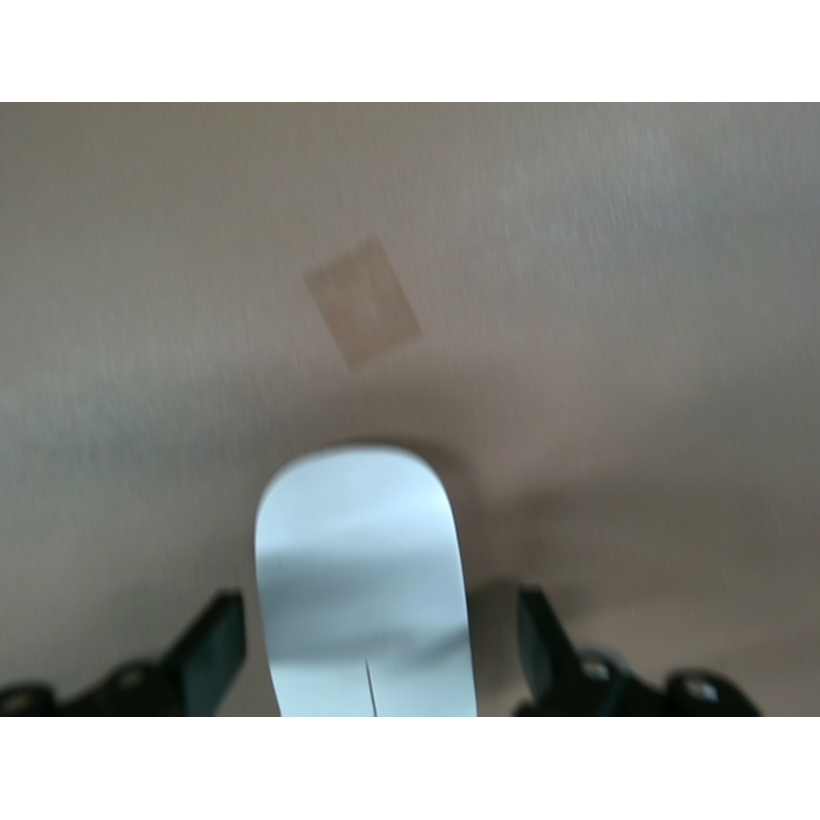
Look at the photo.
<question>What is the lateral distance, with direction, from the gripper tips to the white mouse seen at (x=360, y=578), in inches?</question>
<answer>Left 0.2 inches</answer>
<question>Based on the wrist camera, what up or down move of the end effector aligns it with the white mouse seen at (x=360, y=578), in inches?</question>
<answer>Up 0.7 inches</answer>
